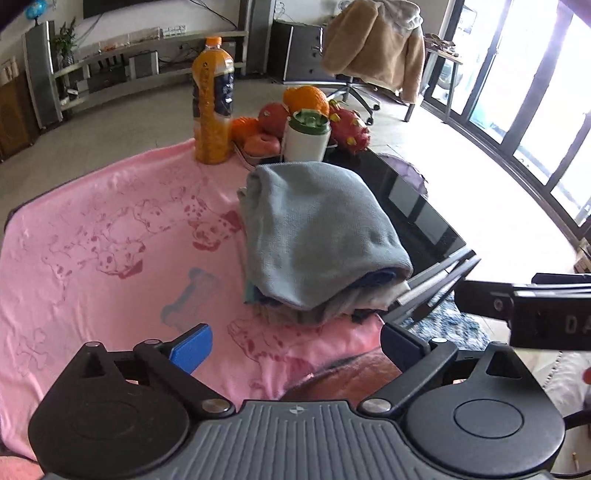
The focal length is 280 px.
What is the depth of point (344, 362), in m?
0.336
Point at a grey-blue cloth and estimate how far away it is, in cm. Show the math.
Pixel: (314, 229)
Endpoints: (247, 250), (380, 207)
Size in pixels = √((380 − 247)² + (250 − 207)²) = 140 px
Real size ≈ 19.0 cm
Depth = focal length × real size / size in pixels = 280 × 19.0 / 140 = 38.0 cm
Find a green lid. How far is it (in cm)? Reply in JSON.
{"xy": [310, 121], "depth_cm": 47.6}
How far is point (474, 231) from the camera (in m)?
1.170
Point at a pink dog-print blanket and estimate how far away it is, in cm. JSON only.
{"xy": [111, 236], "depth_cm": 42.7}
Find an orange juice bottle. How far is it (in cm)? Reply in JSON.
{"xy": [212, 100], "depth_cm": 45.4}
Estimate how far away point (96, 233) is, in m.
0.425
